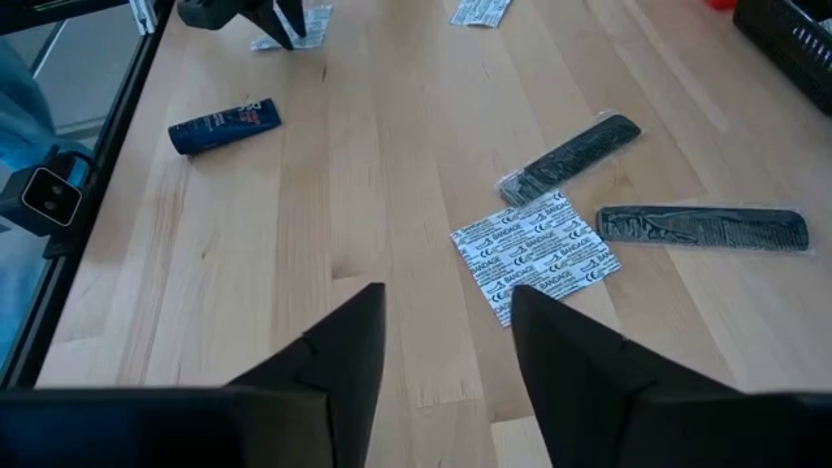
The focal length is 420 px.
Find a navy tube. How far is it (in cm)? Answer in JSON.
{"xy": [224, 128], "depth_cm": 41.1}
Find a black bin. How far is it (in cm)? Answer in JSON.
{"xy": [778, 21], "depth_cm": 33.2}
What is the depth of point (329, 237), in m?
0.339
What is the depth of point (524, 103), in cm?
38.0
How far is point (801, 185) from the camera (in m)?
0.291
